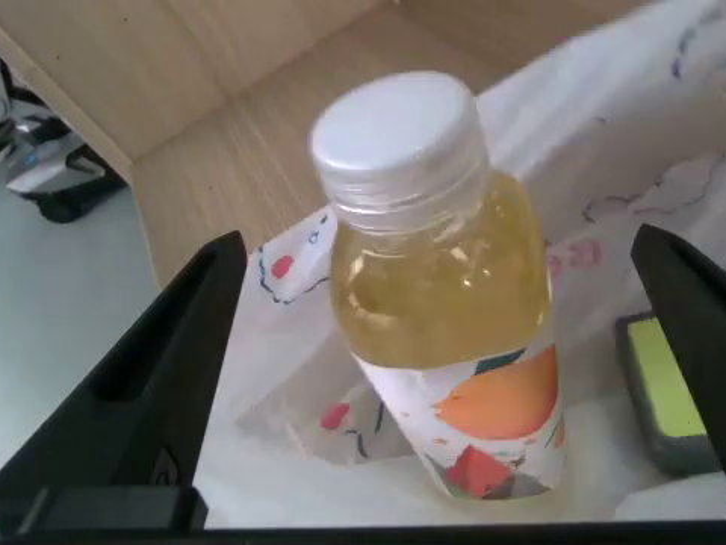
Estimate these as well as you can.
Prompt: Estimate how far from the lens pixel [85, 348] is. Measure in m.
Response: 1.420 m

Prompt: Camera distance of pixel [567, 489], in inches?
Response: 8.0 in

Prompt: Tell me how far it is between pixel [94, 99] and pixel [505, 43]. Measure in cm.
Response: 37.5 cm

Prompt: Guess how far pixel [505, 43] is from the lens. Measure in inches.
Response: 15.7 in

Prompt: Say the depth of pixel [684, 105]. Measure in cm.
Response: 20.8 cm

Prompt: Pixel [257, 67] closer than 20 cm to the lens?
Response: no

